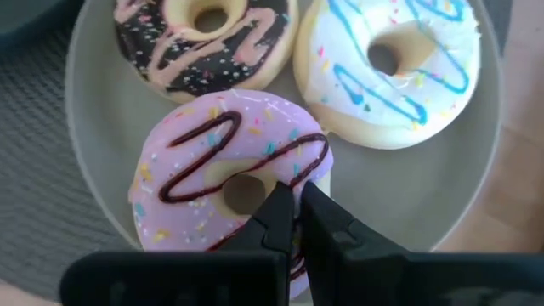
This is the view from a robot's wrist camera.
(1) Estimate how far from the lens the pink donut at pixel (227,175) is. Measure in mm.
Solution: 100 millimetres from the camera.
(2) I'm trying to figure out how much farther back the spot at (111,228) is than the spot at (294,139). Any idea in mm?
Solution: Around 41 millimetres, I think.
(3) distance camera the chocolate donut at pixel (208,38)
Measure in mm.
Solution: Its depth is about 114 millimetres.
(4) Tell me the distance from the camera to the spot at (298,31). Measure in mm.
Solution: Roughly 119 millimetres from the viewpoint.
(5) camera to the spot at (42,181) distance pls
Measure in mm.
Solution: I'd say 142 millimetres.
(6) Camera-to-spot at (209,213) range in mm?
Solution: Estimated at 97 millimetres.
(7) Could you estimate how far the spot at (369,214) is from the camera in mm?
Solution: The camera is 135 millimetres from the spot at (369,214).
